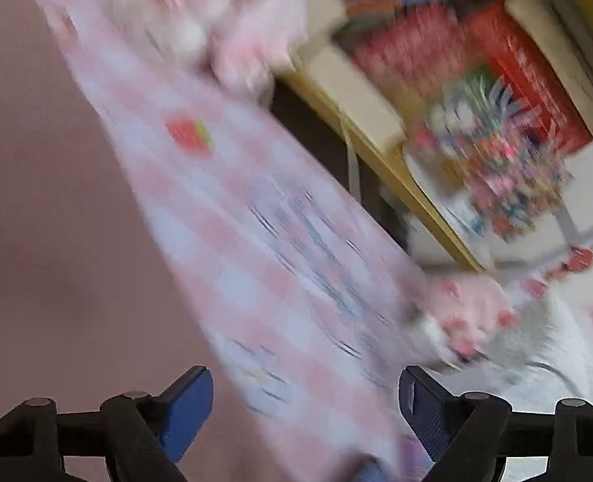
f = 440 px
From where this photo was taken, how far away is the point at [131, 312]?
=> 20.7 cm
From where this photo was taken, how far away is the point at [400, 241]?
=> 46.9 cm
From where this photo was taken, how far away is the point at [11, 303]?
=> 16.6 cm
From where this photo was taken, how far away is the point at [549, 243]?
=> 47.3 cm
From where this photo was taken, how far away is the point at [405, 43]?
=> 42.4 cm
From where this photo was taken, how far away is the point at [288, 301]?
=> 29.8 cm
